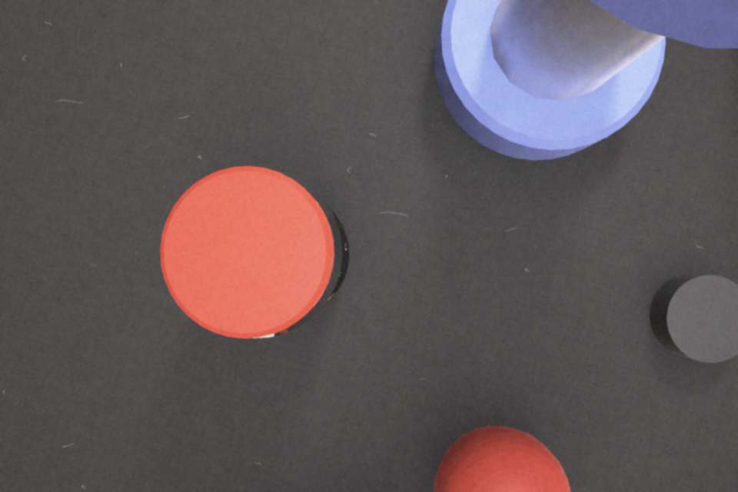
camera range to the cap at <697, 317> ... 27 cm
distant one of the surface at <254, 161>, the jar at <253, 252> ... the surface at <254, 161>
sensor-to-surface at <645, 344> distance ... 28 cm
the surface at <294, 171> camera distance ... 29 cm
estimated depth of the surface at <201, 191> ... 19 cm
